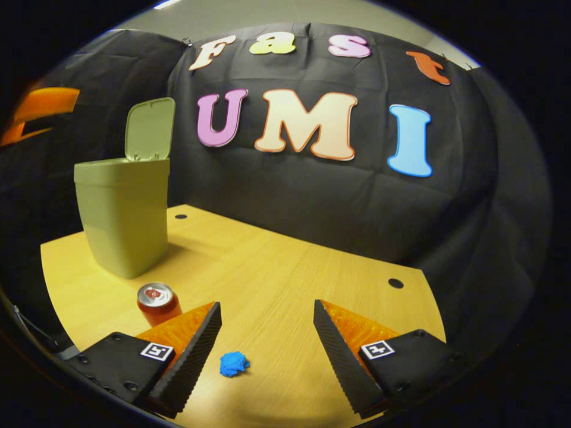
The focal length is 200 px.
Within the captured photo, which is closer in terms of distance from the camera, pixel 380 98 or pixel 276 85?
pixel 380 98

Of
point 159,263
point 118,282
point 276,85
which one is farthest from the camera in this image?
point 276,85

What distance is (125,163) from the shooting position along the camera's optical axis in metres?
0.250

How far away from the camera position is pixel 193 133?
2.456ft

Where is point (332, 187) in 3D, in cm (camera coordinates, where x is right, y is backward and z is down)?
(16.2, -63.3, -10.3)

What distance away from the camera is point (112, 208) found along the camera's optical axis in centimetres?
24.7

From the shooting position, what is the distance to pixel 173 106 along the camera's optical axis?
0.346 metres

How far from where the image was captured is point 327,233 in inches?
26.61

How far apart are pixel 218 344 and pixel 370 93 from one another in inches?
36.20

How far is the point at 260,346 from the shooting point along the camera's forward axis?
0.823 feet

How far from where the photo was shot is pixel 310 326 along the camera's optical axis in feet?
1.024

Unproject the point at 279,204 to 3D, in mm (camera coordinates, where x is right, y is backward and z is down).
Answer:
(-21, -708, -42)

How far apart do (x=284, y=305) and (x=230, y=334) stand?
14.1 cm

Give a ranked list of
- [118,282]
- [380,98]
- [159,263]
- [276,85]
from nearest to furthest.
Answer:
[118,282]
[159,263]
[380,98]
[276,85]

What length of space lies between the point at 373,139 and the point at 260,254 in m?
0.569

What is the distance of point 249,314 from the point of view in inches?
12.72

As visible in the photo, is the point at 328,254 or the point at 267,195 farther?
the point at 267,195

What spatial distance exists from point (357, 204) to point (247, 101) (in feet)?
2.029

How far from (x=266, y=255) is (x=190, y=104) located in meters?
0.895

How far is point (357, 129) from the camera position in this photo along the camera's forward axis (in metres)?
0.560

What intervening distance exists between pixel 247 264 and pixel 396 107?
30.88 inches

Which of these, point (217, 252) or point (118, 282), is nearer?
point (118, 282)

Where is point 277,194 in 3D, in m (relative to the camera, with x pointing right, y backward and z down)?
(-0.029, -0.701, -0.082)
